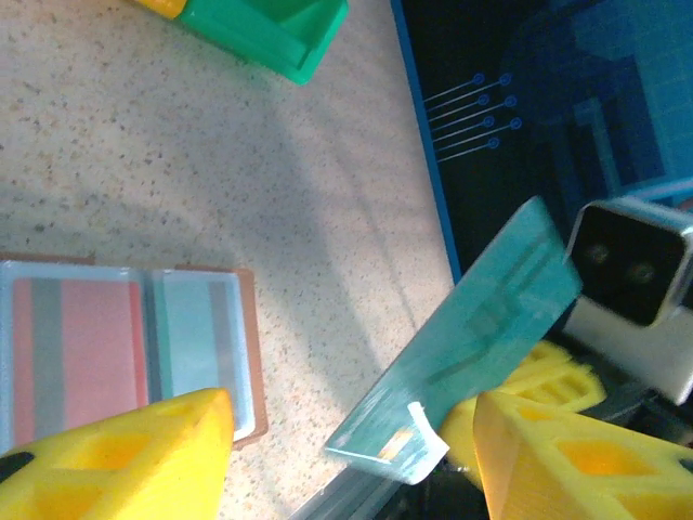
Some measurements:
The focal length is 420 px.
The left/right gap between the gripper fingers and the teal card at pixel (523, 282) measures 4.9 cm to the right.
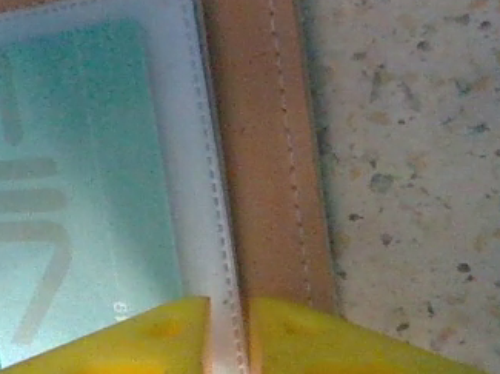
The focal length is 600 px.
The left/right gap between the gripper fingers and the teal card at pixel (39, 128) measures 3.3 cm to the left.
